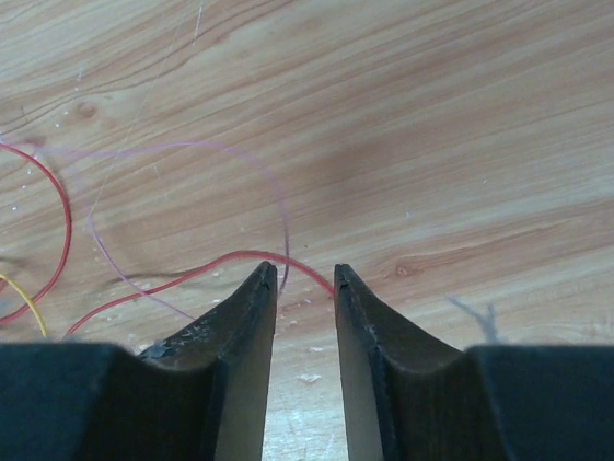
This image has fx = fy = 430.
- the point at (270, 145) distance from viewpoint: 0.18 m
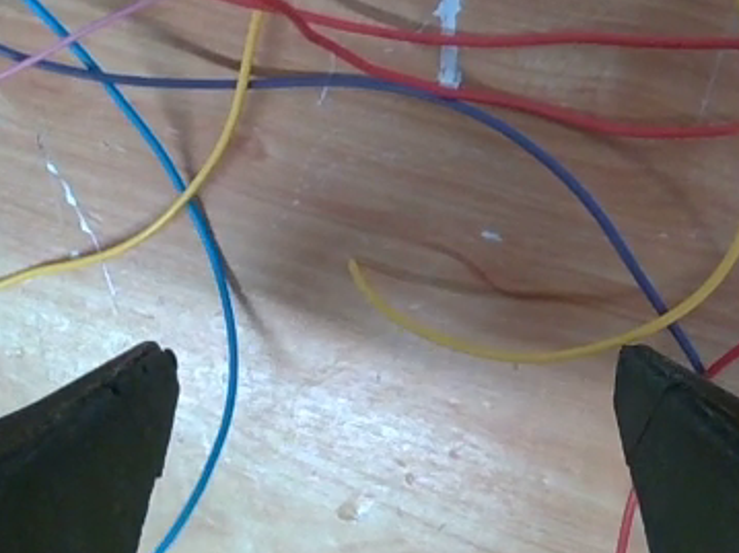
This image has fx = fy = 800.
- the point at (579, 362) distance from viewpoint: 0.16 m
